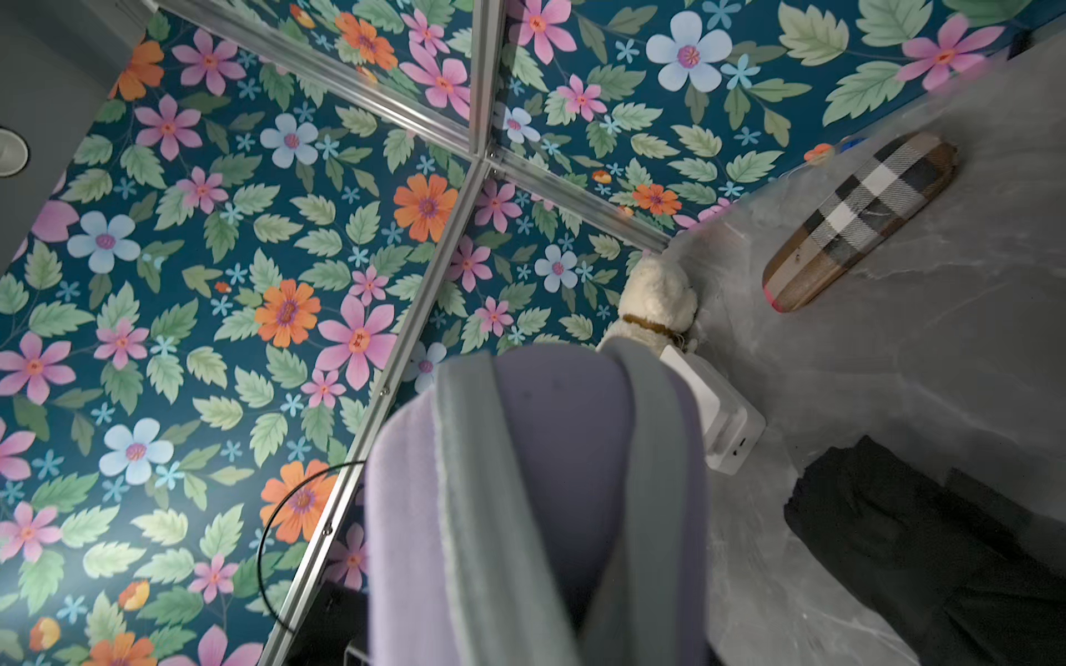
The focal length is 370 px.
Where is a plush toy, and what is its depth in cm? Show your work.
Pixel: (657, 306)
Endpoints: (620, 296), (689, 326)
Size in the image = √((689 − 620)² + (326 − 296)²) = 75 px
Physical size ≈ 10.0 cm
Distance = focal length × physical size ÷ size in the image = 370 × 10.0 ÷ 75 = 49.3 cm
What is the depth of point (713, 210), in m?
0.583
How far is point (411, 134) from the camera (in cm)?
67.1
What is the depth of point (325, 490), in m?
0.595
